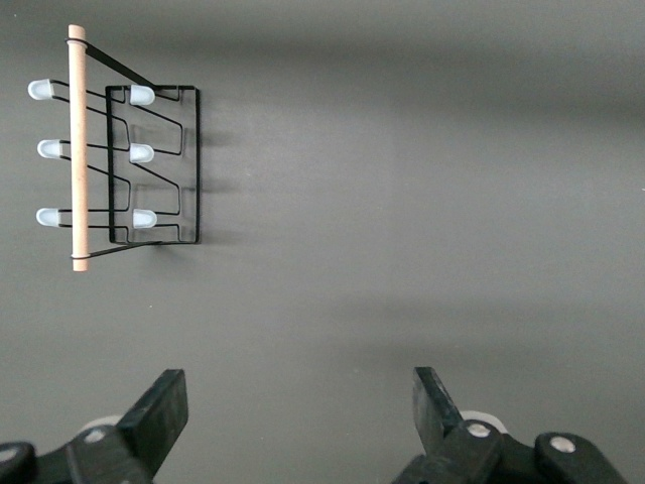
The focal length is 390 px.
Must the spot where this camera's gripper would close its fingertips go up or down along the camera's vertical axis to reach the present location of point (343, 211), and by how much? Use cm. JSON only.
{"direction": "up", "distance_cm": 11.4}

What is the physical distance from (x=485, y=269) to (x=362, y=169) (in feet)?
0.775

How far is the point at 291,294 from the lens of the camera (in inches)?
23.18

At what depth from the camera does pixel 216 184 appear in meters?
0.575

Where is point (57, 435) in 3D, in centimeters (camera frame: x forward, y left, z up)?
(61.3, 42.4, -29.9)

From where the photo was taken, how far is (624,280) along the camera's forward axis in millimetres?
579

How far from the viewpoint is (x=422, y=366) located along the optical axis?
596 millimetres

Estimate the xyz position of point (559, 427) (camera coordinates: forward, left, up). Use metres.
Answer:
(0.602, -0.364, -0.281)

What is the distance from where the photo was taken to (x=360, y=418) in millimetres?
605

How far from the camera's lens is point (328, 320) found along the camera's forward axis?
1.941ft

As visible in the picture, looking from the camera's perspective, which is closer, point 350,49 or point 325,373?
point 350,49

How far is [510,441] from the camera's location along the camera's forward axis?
11.0cm

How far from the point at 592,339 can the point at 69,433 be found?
0.827 m

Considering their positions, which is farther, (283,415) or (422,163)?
(283,415)

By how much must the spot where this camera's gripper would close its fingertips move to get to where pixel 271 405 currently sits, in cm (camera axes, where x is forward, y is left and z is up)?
(44.1, 7.4, -18.5)

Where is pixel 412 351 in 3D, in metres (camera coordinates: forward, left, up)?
(0.594, -0.133, -0.160)

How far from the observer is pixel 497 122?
56.1 centimetres

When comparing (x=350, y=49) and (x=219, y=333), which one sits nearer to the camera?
(x=350, y=49)

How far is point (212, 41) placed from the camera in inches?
21.90

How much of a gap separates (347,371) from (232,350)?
179mm

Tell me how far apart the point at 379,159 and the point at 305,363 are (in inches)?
12.81

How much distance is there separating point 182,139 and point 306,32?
0.772 ft

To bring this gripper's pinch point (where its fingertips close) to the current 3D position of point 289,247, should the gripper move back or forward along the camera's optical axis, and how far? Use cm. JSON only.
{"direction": "forward", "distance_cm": 41.8}

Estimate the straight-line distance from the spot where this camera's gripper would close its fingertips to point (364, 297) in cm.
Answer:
42.9

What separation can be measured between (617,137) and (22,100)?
34.20 inches
